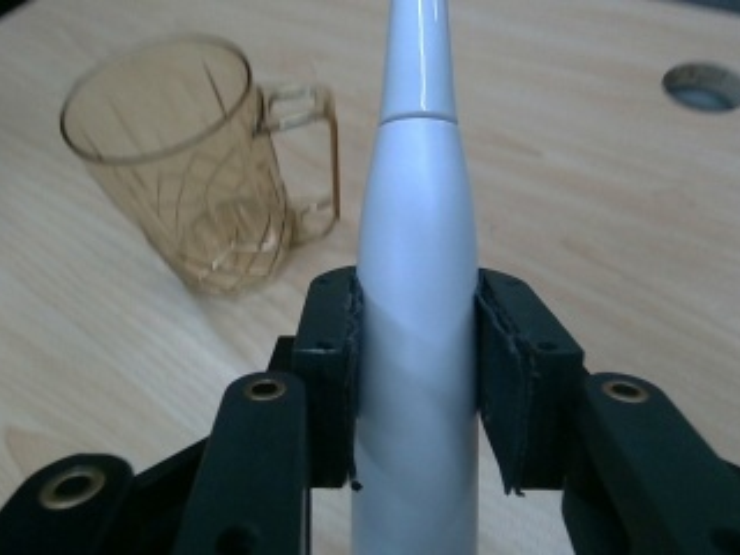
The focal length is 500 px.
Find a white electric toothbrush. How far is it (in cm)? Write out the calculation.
Location: (415, 502)
Edge pixels: (359, 277), (474, 278)
Size in pixels = sqrt((474 - 359)**2 + (278 - 277)**2) = 115 px
Physical size ~ 2.2 cm
Depth = focal length * physical size / size in pixels = 500 * 2.2 / 115 = 9.6 cm
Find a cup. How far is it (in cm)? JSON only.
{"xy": [169, 121], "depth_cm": 23.6}
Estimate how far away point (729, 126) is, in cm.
29.2
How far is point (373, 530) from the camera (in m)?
0.092
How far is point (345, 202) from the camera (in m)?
0.292
